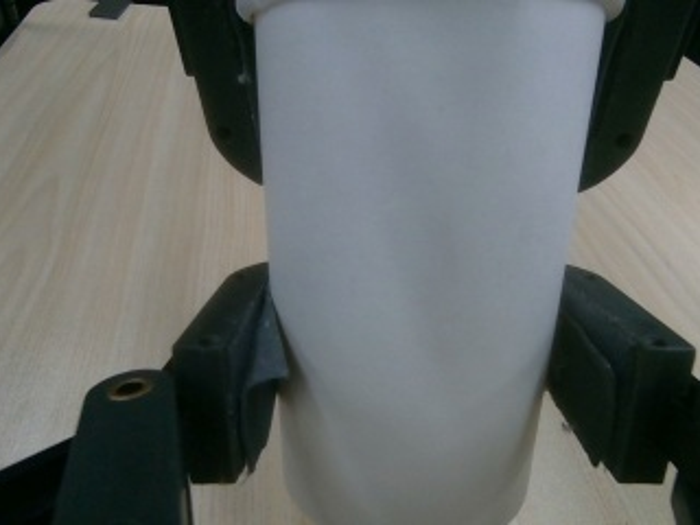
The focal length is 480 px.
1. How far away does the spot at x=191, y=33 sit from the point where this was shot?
~0.073 metres
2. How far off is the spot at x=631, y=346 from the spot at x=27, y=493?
~0.080 metres
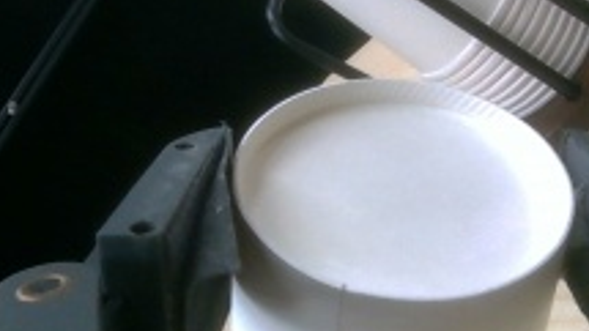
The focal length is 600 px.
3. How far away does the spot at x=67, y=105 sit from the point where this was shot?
~1.579 metres
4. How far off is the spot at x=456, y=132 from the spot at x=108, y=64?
~1.607 metres
